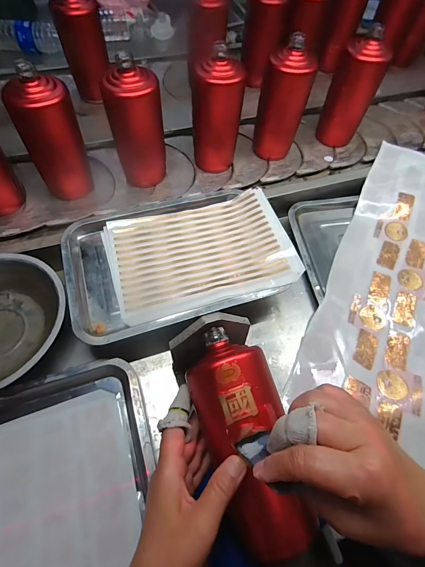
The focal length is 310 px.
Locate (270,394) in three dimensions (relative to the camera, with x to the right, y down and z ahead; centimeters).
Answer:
(5.7, 10.8, 30.4)

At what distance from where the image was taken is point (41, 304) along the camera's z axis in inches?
17.72

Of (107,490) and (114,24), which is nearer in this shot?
(107,490)

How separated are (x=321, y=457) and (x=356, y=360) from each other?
0.261 m

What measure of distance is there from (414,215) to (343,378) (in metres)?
0.350

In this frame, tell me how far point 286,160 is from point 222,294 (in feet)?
1.169

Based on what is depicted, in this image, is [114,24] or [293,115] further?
[114,24]

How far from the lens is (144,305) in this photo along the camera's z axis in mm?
419

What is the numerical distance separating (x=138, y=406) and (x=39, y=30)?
0.956m

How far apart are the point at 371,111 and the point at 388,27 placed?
0.213m

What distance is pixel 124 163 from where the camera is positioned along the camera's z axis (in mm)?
543

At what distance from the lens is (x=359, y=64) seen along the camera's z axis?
1.781ft

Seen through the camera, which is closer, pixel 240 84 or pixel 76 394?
pixel 76 394

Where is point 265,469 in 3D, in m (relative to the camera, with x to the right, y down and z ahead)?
(0.038, 0.133, 0.225)

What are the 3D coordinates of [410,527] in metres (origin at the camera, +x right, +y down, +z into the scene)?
(0.125, 0.154, 0.198)

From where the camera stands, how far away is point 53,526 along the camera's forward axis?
1.095 feet

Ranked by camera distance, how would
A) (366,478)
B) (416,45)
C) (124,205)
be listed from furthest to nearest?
(416,45), (124,205), (366,478)

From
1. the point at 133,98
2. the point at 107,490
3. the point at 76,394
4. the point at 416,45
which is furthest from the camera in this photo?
the point at 416,45

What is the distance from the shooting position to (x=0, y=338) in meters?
0.431

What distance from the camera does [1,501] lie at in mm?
344

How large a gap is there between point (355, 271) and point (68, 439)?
486 millimetres

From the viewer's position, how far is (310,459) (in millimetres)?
206

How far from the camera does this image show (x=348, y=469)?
0.196m
